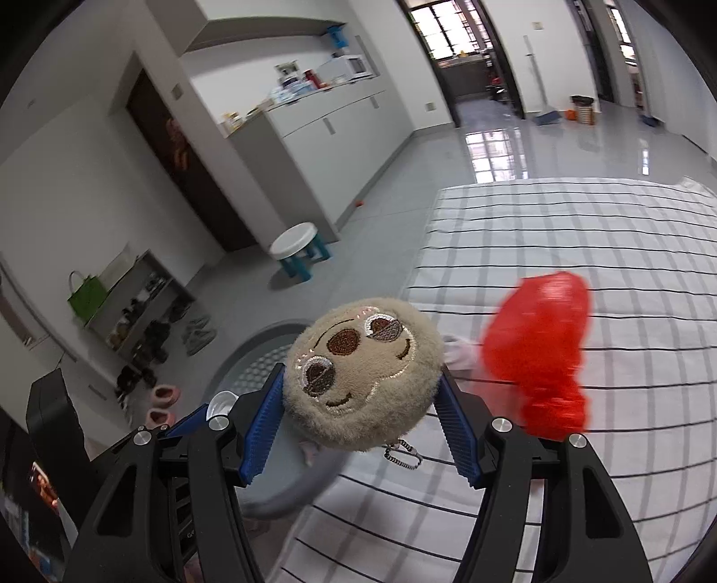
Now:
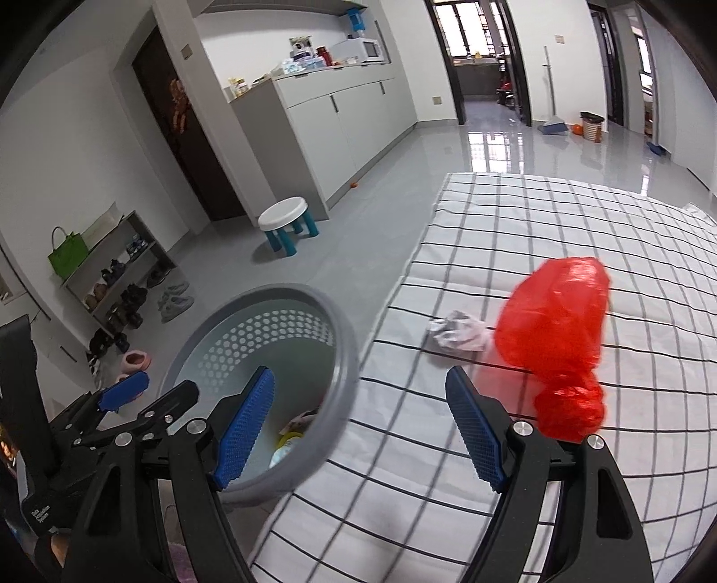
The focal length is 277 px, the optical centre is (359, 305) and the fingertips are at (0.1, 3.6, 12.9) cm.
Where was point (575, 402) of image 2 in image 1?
[556, 412]
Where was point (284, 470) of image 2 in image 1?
[304, 484]
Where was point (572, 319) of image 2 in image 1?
[547, 334]
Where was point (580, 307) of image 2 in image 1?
[554, 323]
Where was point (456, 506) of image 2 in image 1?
[453, 510]
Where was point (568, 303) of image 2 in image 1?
[542, 320]
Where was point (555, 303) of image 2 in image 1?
[530, 321]
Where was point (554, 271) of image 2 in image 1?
[531, 289]
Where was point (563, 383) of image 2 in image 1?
[544, 395]
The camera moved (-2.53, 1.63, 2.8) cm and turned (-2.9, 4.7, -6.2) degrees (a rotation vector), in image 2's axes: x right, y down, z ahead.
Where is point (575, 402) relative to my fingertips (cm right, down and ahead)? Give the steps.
Same point in image 1: (556, 412)
Lens distortion: too large to triangulate
Depth by eye: about 12.7 cm
Right of the camera: about 13.6 cm
Down from the camera: about 6.1 cm
From the fingertips = (right, down, depth) - fingertips = (13.6, 6.1, 12.7) - (0.1, 3.6, 12.9) = (13.5, 2.5, -0.2) cm
Would the fingertips close on that exact spot? no
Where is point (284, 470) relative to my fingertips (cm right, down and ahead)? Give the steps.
Same point in image 1: (304, 484)
Lens distortion: too large to triangulate
Depth by eye: about 17.3 cm
Right of the camera: about -5.6 cm
Down from the camera: about 12.2 cm
From the fingertips = (right, down, depth) - fingertips = (-5.6, 12.2, 17.3) - (0.1, 3.6, 12.9) = (-5.7, 8.6, 4.4) cm
Would the fingertips close on that exact spot? no
